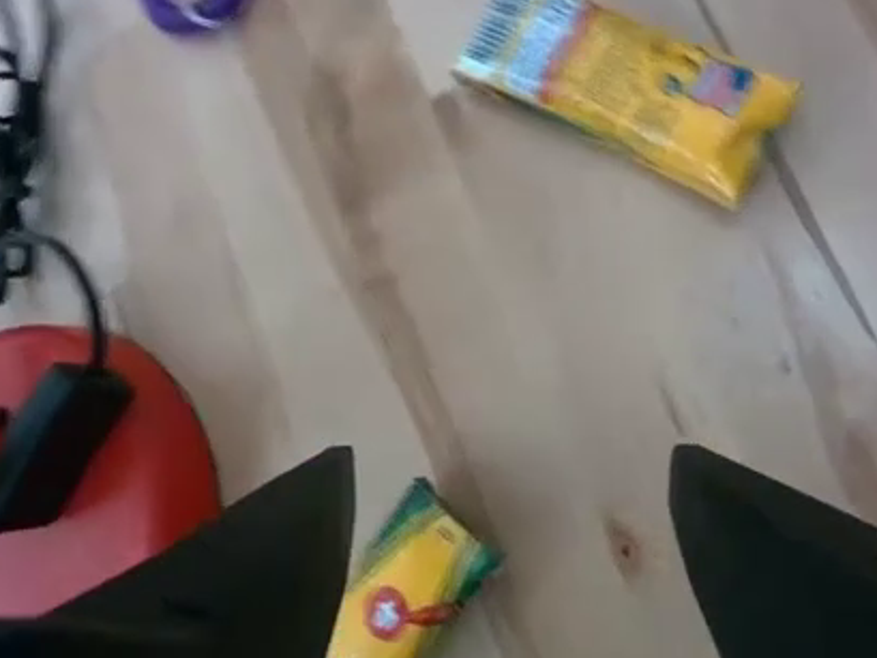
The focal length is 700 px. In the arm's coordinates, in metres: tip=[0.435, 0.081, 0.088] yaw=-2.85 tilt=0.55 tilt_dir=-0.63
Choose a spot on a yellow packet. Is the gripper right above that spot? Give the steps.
Yellow packet: pixel (665, 97)
Going straight down, the gripper lands at: (608, 439)
Error right in the image ≈ 0.020 m
Error up in the image ≈ 0.091 m
Image right, in the arm's axes = (cos(yaw), sin(yaw)) = (cos(-2.85), sin(-2.85)) = (-0.958, -0.287)
Image up, in the arm's axes = (-sin(yaw), cos(yaw)) = (0.287, -0.958)
Move = error right * image right + error up * image up = 0.020 * (-0.958, -0.287) + 0.091 * (0.287, -0.958) = (0.007, -0.093) m
Target = tip + move = (0.435, 0.081) + (0.007, -0.093) = (0.442, -0.012) m
Length of the move = sqrt(0.007^2 + (-0.093)^2) = 0.093 m
Lined up (within 0.02 m)? 0.093 >= 0.02, so no
